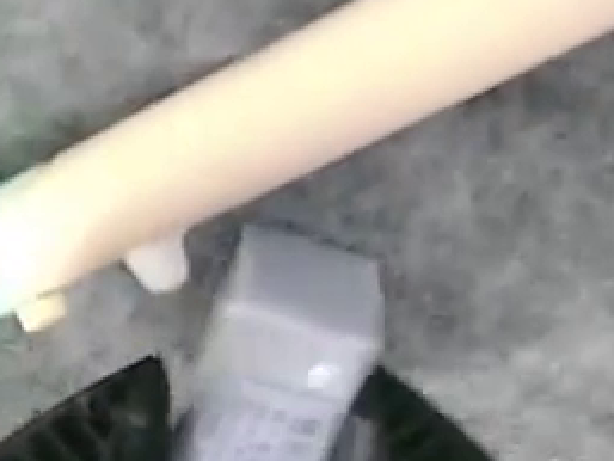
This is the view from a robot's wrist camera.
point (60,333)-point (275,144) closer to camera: point (275,144)
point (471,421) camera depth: 134 millimetres
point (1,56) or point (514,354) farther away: point (514,354)
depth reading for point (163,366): 124 millimetres
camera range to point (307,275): 116 millimetres
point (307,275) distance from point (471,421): 33 millimetres
